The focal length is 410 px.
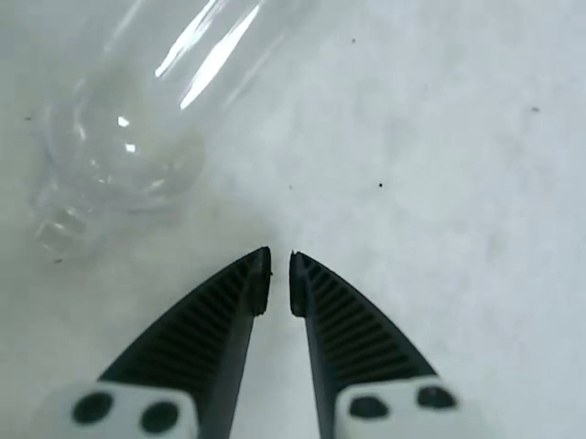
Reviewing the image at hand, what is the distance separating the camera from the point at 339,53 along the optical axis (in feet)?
0.427

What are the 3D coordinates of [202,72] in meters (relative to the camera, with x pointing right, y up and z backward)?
(-0.030, 0.044, -0.125)

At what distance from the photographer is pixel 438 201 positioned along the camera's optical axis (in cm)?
14.1

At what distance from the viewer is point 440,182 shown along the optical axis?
14.0 centimetres

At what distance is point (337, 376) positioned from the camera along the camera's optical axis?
0.087 m

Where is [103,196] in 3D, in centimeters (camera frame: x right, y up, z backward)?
(-6.1, 0.7, -12.6)

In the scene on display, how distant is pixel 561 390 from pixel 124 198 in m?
0.169

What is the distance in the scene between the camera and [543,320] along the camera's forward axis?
0.151 m

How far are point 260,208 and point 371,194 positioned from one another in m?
0.037

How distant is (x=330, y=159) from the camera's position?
5.29 inches

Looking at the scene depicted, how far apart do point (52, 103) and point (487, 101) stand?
0.136 m

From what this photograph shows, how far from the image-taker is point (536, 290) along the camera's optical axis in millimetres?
149

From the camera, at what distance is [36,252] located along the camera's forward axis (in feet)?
0.417

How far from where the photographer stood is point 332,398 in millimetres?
83

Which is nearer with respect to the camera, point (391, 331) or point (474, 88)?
point (391, 331)

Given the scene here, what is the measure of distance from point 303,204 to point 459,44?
2.84 inches

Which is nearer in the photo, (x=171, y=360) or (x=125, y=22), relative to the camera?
(x=171, y=360)

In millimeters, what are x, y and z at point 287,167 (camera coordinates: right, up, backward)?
(-5, 17, -133)
